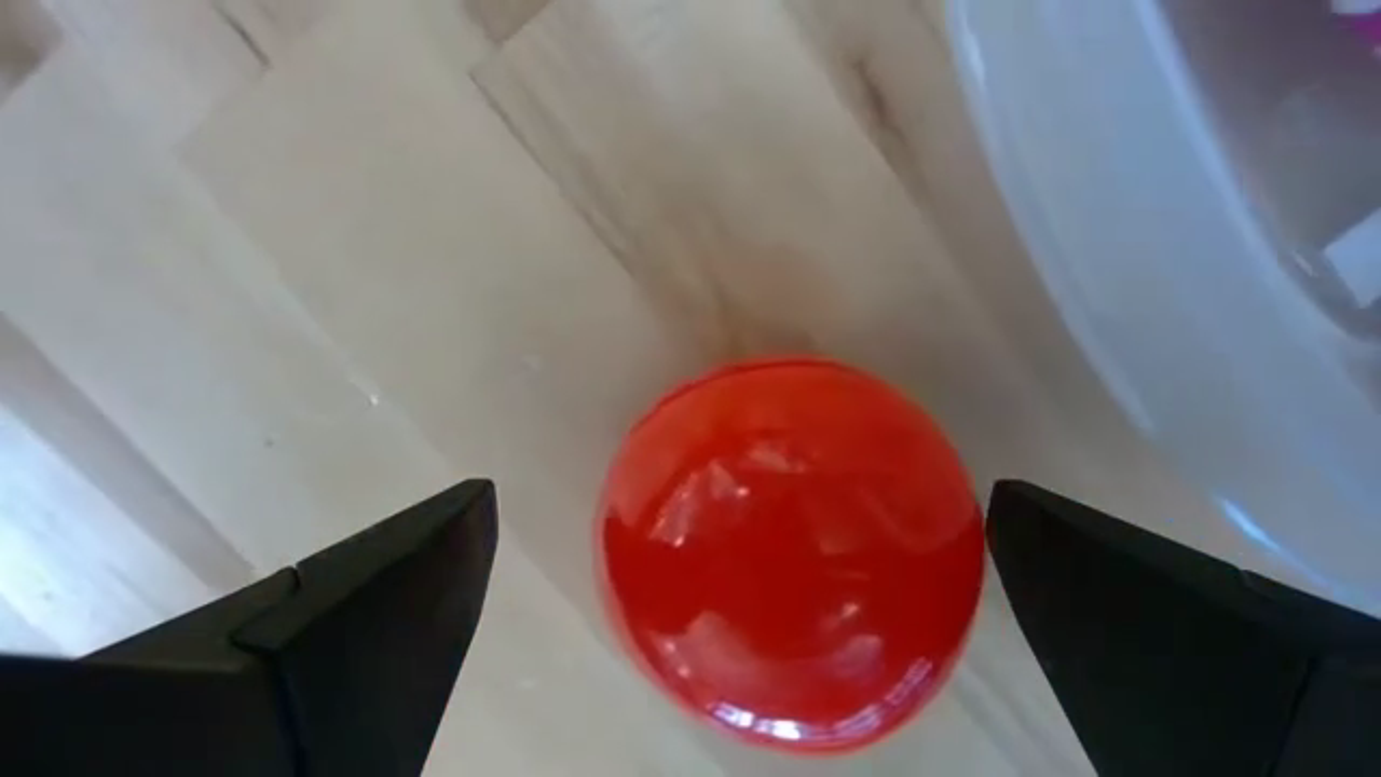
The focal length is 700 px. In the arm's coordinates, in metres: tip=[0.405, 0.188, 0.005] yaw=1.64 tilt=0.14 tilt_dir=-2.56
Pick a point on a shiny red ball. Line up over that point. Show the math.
Shiny red ball: pixel (790, 551)
Going straight down, the gripper lands at: (761, 517)
Error right in the picture ≈ 0.003 m
Error up in the picture ≈ 0.003 m
Picture right, in the arm's axes = (cos(yaw), sin(yaw)) = (cos(1.64), sin(1.64)) = (-0.069, 0.998)
Picture up, in the arm's axes = (-sin(yaw), cos(yaw)) = (-0.998, -0.069)
Move = error right · picture right + error up · picture up = 0.003 · (-0.069, 0.998) + 0.003 · (-0.998, -0.069) = (-0.003, 0.003) m
Target = tip + move = (0.405, 0.188) + (-0.003, 0.003) = (0.402, 0.191) m
Length of the move = √((-0.003)² + 0.003²) = 0.004 m
Lined up before moving (within 0.02 m)? 0.004 < 0.02, so yes
